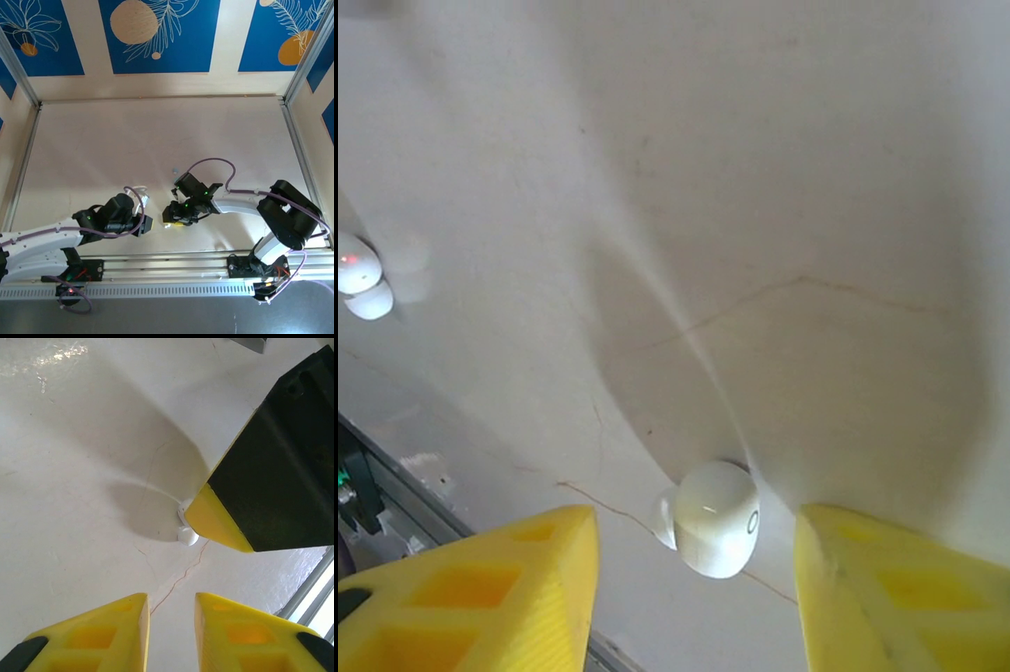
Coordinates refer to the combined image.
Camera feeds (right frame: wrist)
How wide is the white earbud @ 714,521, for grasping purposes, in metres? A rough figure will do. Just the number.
0.02

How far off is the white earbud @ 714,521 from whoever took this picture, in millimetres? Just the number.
92

